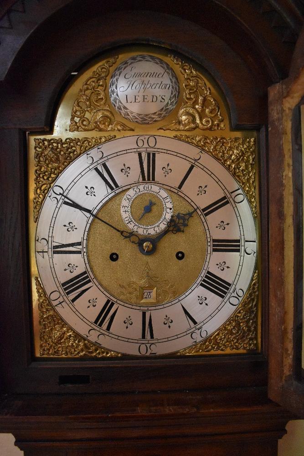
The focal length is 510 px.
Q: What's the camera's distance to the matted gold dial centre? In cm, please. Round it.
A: Around 66 cm.
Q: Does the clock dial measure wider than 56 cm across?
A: no
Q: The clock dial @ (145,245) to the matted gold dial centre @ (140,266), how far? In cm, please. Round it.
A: Looks like 3 cm.
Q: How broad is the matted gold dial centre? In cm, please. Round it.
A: Just about 15 cm.
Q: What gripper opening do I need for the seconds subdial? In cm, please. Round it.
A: I'd say 7 cm.
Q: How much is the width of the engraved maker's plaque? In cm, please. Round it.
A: 9 cm, roughly.
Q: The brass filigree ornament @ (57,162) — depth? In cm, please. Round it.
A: Maybe 66 cm.
